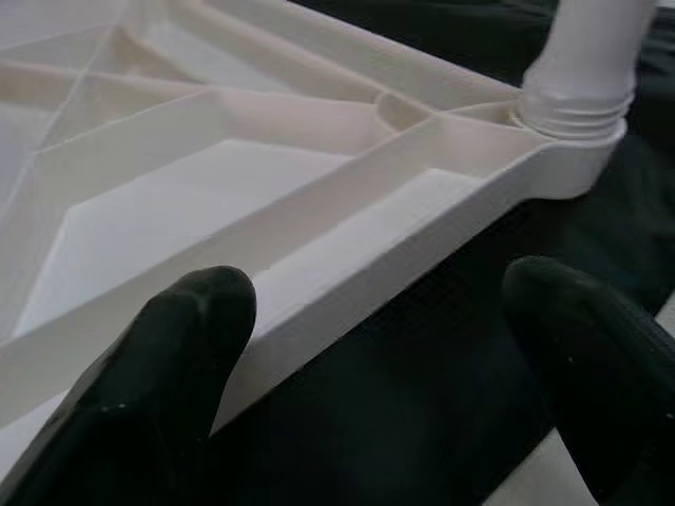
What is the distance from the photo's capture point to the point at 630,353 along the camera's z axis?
0.062 m

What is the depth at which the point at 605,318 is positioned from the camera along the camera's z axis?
6.8 cm

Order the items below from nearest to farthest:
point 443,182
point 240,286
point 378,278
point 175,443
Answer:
1. point 175,443
2. point 240,286
3. point 378,278
4. point 443,182

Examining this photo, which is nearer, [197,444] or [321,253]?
[197,444]

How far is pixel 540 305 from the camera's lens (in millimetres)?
84

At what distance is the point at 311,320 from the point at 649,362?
0.074 metres

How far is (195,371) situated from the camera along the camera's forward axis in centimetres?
6.8

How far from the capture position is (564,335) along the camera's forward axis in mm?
77

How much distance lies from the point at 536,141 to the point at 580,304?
0.402 ft

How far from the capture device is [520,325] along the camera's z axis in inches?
3.61

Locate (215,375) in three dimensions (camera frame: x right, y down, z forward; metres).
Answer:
(-0.023, 0.022, 0.077)

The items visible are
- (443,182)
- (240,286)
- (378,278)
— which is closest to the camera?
(240,286)

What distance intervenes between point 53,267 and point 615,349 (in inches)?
6.65

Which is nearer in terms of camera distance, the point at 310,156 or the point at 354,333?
the point at 354,333

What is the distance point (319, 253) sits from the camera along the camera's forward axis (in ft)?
0.493

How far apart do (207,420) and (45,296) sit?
0.333 ft

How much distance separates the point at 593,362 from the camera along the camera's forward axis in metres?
0.070

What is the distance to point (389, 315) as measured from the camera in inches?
5.71

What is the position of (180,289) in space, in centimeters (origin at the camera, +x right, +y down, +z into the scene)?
(-2.9, 0.7, 7.7)

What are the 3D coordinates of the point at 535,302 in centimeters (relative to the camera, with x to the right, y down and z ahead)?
(3.9, 1.0, 8.6)

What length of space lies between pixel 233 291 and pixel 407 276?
6.8cm

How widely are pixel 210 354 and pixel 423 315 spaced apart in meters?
0.088

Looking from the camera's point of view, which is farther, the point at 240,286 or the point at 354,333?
the point at 354,333
